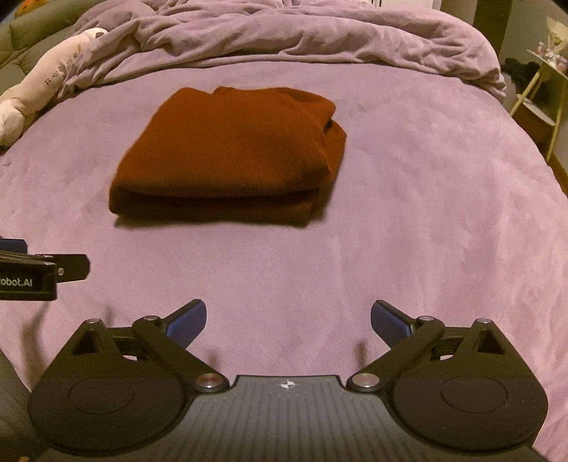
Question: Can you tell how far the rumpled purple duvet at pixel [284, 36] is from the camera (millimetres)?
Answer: 492 millimetres

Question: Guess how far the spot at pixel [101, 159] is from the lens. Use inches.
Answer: 12.9 inches

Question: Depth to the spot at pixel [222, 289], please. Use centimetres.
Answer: 20.4 centimetres

